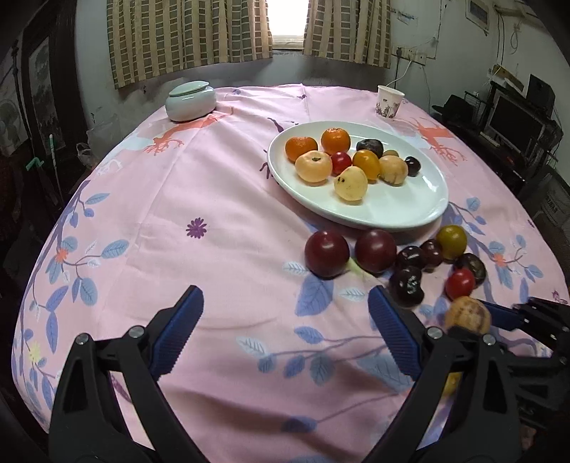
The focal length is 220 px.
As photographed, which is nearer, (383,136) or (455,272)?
(455,272)

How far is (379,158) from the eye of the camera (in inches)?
12.06

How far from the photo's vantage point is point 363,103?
54.6cm

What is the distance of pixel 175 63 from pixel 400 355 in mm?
1352

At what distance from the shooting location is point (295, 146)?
28.1cm

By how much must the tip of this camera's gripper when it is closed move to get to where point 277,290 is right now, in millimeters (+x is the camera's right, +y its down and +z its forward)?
(-6, 20, 51)

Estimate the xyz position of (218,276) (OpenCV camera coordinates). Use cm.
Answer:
(-6.0, 4.6, 19.0)

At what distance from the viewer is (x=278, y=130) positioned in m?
0.394

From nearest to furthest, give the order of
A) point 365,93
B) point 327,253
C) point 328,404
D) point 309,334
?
1. point 328,404
2. point 309,334
3. point 327,253
4. point 365,93

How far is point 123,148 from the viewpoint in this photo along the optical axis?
0.368 m

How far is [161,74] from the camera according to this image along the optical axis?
2.784 feet

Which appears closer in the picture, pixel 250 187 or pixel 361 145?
pixel 250 187

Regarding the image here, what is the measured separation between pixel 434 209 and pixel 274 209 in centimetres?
19.7

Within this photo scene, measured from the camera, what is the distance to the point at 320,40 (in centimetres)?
76.9

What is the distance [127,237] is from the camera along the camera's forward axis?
0.707 ft

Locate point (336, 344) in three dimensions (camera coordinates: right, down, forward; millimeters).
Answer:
(39, 91, 148)

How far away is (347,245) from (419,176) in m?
0.213

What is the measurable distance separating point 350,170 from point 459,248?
0.500 feet

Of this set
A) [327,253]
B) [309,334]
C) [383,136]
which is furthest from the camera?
[383,136]

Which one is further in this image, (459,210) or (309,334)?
(459,210)

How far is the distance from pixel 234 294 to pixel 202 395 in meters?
0.092

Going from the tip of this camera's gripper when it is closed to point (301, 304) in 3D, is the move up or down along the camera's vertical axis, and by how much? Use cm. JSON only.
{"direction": "down", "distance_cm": 3.0}

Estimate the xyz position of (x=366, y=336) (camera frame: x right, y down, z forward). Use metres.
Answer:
(0.065, 0.088, 0.151)

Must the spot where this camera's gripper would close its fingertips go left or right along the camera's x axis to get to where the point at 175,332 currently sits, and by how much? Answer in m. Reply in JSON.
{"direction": "left", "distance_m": 0.046}

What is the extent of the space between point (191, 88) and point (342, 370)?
596 mm

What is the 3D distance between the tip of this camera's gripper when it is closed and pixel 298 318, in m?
0.052

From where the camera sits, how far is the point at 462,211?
25.1cm
